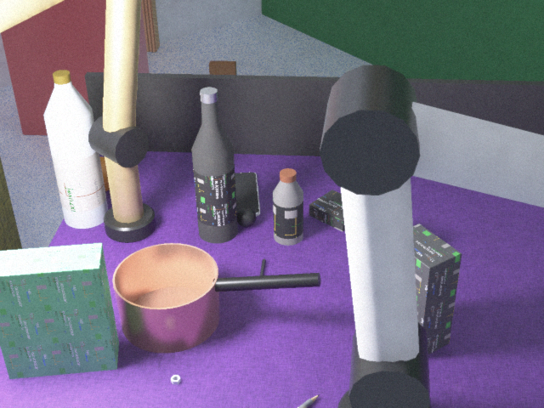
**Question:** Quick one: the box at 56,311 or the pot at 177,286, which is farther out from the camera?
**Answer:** The pot

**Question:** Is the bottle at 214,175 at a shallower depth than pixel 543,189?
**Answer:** No

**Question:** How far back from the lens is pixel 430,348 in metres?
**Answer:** Around 1.25 m

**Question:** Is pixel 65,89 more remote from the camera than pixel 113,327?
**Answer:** Yes

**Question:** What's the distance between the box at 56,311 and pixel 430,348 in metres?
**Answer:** Around 0.58 m

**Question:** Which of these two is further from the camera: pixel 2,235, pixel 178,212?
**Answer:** Pixel 2,235

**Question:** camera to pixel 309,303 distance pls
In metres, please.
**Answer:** Around 1.36 m

